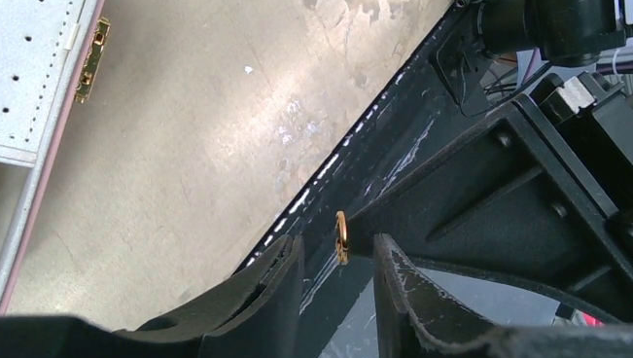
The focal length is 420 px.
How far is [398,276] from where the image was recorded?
0.322ft

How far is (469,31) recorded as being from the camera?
434 millimetres

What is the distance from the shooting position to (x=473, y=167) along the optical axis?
0.475ft

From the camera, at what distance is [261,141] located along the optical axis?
12.42 inches

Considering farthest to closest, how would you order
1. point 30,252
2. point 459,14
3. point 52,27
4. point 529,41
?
point 459,14 → point 529,41 → point 30,252 → point 52,27

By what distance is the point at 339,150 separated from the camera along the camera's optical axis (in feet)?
1.177

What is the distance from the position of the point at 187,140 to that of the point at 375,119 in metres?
0.171

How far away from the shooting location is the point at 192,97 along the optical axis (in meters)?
0.283

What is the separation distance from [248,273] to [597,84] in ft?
0.349

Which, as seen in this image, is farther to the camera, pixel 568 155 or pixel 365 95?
pixel 365 95

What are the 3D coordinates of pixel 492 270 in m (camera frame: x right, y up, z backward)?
(0.061, -0.032, -0.140)

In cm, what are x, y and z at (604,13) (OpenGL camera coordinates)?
(24.3, 14.0, -32.5)

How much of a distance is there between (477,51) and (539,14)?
0.275ft

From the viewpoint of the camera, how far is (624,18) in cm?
32.8

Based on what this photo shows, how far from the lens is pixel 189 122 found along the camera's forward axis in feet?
0.929

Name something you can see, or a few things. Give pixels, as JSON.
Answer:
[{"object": "gold ring", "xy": [341, 239]}]

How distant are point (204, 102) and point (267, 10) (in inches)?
3.33

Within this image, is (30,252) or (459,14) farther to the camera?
(459,14)
